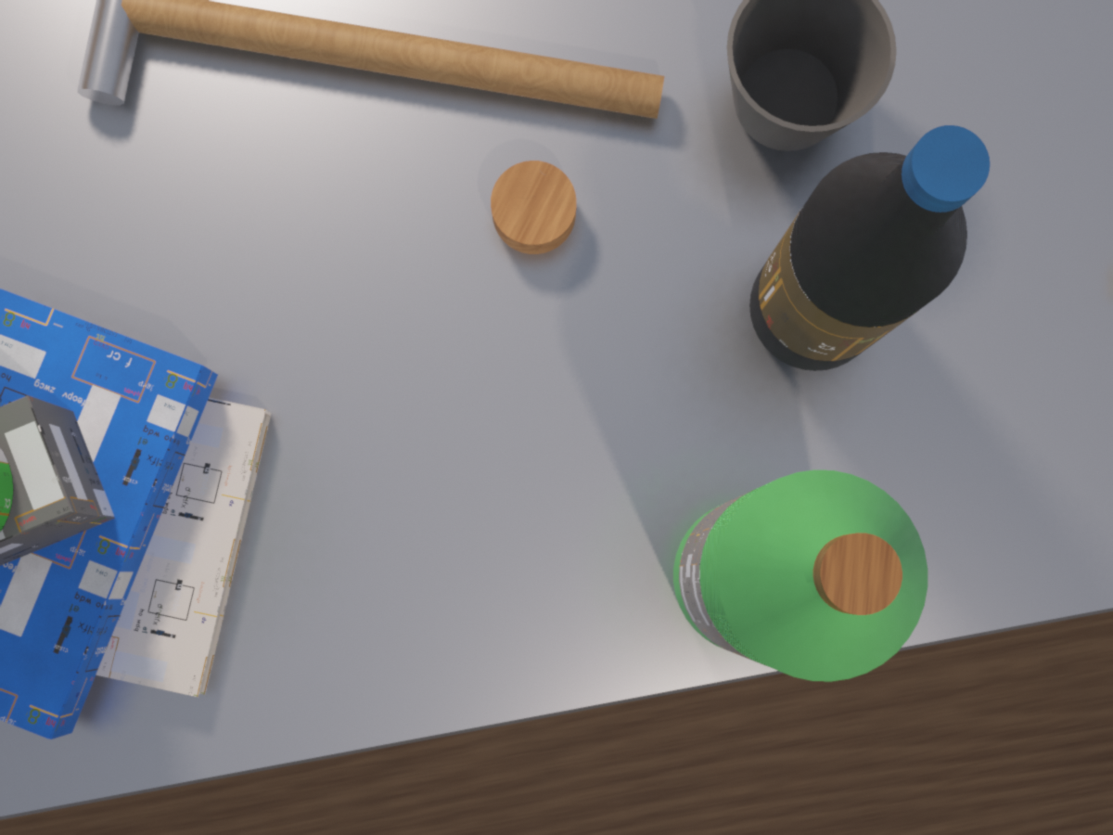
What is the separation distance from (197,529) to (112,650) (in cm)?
8.1

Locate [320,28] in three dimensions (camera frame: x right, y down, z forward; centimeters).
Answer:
(-13.6, -22.5, 86.4)

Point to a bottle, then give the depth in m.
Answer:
[805,575], 0.572 m

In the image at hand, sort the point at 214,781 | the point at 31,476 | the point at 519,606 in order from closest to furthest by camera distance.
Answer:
the point at 31,476, the point at 519,606, the point at 214,781

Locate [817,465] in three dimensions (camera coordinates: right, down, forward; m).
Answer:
(0.151, 0.028, 0.863)

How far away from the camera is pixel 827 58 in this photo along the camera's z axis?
87.7 centimetres

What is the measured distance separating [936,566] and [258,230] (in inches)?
17.27

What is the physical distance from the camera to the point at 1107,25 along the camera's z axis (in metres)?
0.89

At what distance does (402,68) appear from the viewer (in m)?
0.87

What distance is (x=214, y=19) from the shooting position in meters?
0.86

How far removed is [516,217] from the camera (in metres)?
0.85

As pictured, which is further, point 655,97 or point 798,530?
point 655,97

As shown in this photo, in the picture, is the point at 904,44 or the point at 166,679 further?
the point at 904,44

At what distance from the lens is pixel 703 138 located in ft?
2.90

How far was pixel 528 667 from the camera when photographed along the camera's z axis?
85.0 cm

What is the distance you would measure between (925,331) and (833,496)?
298 mm

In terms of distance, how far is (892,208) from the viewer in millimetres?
614

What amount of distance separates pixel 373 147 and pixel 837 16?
0.910 ft
